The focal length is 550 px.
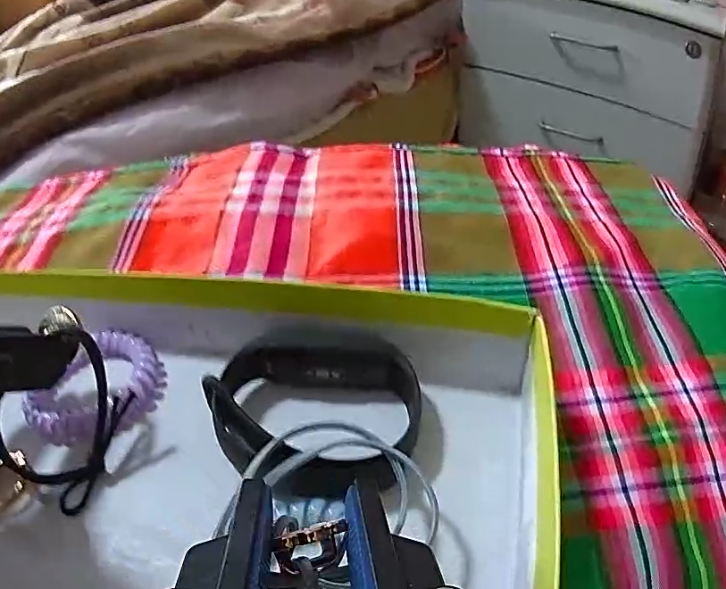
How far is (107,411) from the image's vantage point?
16.6 centimetres

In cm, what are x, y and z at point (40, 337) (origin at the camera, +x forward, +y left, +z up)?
(15.0, 9.9, -1.1)

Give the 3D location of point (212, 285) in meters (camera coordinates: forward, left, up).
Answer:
(0.181, 0.050, 0.004)

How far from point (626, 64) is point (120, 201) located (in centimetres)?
67.3

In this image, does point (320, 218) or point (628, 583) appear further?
point (320, 218)

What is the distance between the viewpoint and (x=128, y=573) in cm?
12.7

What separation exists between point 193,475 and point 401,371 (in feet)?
0.234

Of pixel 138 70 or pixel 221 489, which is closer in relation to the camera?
pixel 221 489

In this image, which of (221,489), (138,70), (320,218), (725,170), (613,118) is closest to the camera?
(221,489)

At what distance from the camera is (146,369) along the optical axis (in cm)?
18.2

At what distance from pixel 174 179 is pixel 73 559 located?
0.225 metres

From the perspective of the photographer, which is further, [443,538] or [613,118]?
[613,118]

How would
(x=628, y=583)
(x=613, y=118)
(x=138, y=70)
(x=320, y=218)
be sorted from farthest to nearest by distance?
(x=613, y=118), (x=138, y=70), (x=320, y=218), (x=628, y=583)

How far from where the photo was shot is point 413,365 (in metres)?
0.178

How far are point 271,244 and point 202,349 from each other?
2.74 inches

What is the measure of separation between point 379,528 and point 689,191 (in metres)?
0.784

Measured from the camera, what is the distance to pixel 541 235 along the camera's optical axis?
0.247 metres

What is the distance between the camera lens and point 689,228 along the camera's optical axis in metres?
0.261

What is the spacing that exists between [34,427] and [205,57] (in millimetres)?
507

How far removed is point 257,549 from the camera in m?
0.091

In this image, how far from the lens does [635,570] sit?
0.125 m

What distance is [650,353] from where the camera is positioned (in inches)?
7.49

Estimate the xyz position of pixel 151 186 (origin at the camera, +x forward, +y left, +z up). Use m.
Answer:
(0.297, 0.120, 0.065)
